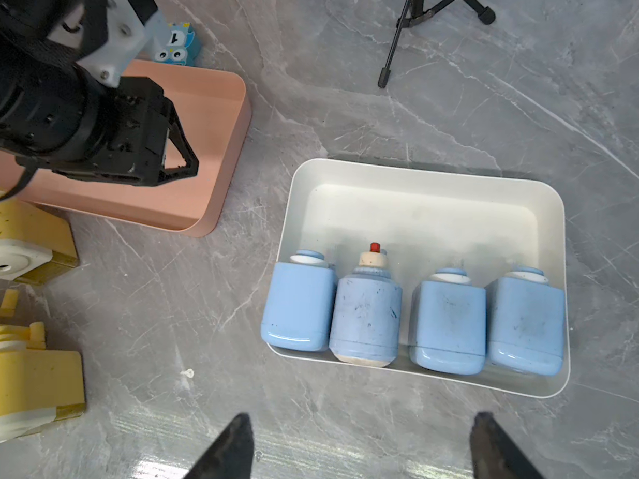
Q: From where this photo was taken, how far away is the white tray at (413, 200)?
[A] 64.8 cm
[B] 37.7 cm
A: [B]
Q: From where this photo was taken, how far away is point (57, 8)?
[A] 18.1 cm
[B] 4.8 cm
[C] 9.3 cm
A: [A]
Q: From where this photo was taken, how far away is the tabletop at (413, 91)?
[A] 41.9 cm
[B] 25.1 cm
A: [A]
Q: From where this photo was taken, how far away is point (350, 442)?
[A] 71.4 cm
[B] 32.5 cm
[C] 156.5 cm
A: [B]
